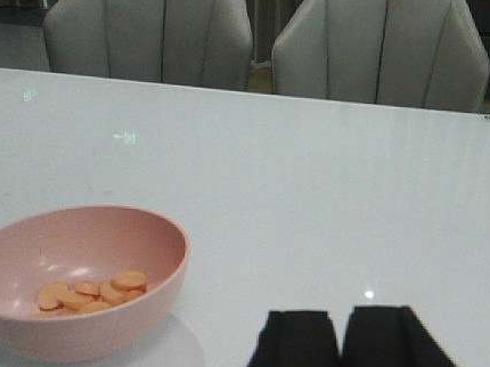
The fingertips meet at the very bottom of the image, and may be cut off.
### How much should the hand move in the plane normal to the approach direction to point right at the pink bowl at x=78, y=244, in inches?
Left by 7.3 in; down by 4.1 in.

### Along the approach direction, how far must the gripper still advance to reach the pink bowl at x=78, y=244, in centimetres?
Around 27.2 cm.

